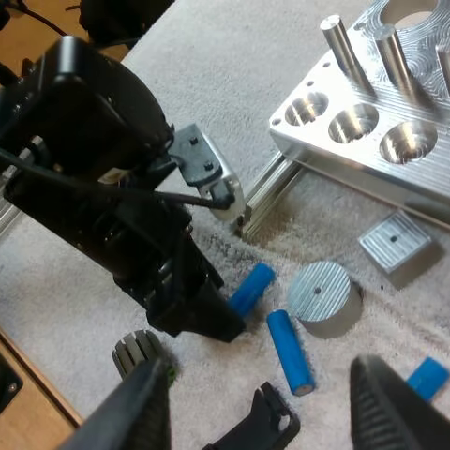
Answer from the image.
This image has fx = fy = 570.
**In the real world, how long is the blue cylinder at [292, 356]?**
2.6 inches

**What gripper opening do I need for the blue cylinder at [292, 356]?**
0.7 inches

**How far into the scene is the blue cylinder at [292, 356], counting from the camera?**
16.2 inches

